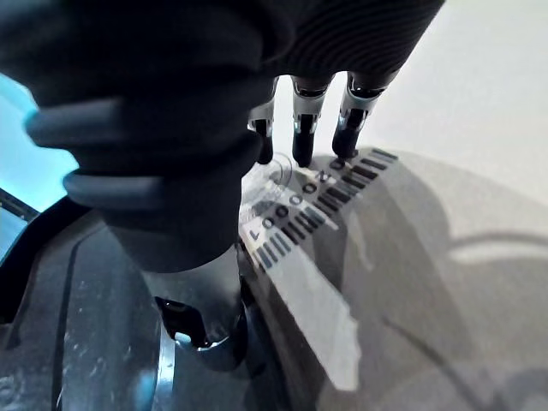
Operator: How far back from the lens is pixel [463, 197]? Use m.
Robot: 0.111 m.
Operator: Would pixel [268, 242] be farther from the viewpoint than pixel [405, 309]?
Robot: Yep.
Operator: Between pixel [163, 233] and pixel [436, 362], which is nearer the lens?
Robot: Pixel [163, 233].
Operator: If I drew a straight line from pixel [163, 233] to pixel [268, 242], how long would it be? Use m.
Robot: 0.088 m.
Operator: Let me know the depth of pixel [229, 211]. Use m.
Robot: 0.070 m.
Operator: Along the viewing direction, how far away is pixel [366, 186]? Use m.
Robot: 0.133 m.
